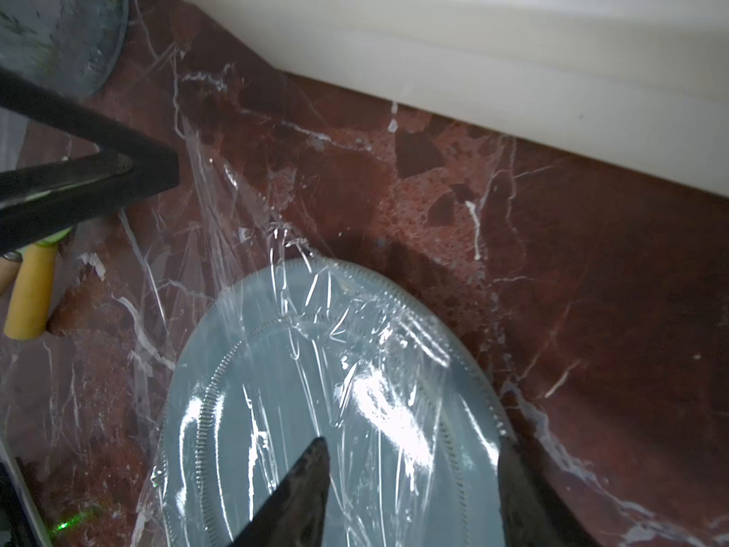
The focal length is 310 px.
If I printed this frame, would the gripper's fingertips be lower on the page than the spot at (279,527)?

no

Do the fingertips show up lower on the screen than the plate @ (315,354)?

yes

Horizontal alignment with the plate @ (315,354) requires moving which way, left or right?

left

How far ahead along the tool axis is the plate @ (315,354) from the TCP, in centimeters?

about 6.4cm

